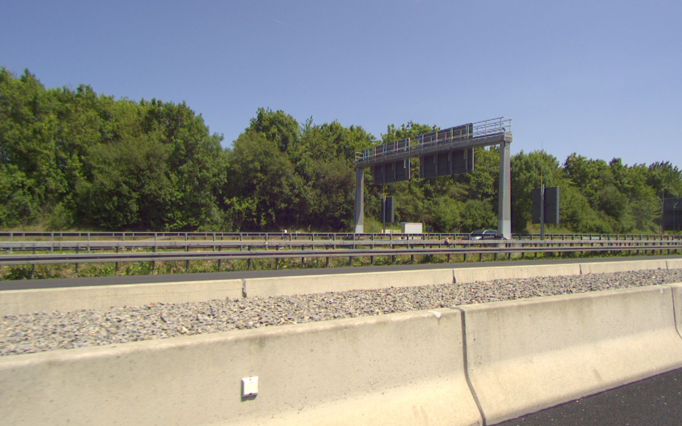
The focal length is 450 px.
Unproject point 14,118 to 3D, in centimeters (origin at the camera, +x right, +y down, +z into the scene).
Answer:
(-2544, -713, 3367)

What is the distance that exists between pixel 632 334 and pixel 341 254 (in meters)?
19.6

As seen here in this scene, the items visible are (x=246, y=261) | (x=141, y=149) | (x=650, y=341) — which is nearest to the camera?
(x=650, y=341)

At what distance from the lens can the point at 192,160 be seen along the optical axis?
130 feet

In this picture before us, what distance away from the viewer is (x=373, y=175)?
4359 centimetres

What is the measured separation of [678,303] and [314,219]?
1603 inches

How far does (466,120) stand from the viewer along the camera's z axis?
3297 cm

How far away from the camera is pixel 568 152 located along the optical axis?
82524 mm

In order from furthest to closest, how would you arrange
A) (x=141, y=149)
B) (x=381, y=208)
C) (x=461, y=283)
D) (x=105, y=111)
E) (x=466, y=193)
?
(x=466, y=193)
(x=381, y=208)
(x=105, y=111)
(x=141, y=149)
(x=461, y=283)

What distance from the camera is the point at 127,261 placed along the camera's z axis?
1751 centimetres

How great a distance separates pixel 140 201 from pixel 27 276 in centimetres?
2345

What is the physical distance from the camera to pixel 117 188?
3484 centimetres

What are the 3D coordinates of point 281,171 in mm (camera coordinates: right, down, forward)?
(-5853, -3877, 43754)

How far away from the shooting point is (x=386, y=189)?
53.4m

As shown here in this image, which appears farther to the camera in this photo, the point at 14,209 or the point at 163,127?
the point at 163,127

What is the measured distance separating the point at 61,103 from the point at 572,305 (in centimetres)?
4111

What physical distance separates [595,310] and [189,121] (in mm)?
38659

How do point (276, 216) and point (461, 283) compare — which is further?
point (276, 216)

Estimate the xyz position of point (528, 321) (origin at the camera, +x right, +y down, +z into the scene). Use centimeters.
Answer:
(162, 91, 406)

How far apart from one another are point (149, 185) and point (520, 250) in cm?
2774

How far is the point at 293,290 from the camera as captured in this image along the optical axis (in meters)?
5.59

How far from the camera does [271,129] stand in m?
45.0

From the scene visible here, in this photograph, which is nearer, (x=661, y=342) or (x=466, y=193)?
(x=661, y=342)
